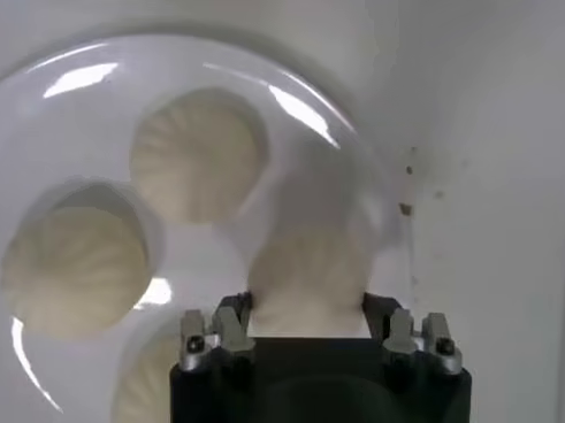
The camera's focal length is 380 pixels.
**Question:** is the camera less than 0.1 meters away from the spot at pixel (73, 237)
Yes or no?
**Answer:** No.

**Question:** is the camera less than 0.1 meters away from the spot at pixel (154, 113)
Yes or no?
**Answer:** No.

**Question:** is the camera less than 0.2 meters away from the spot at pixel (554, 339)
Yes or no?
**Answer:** No.

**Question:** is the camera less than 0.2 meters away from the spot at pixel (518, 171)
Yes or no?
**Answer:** No.

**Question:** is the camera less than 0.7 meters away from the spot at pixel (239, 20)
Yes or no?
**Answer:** Yes.

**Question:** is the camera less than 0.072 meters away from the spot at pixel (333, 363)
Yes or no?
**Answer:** No.

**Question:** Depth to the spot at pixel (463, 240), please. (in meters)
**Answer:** 0.296 meters.

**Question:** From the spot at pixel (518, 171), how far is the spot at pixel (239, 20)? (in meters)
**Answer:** 0.246 meters.

